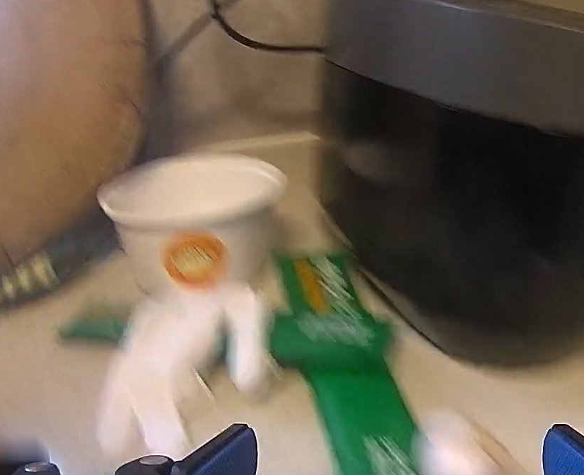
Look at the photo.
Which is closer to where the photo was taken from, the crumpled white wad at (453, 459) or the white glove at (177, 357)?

The crumpled white wad

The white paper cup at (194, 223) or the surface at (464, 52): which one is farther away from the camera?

The white paper cup at (194, 223)

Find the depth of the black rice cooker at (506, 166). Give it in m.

0.258 metres

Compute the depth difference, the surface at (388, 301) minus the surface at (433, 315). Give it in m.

0.063 metres

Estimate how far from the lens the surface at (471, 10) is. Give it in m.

0.237 metres

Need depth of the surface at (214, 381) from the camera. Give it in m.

0.321 metres

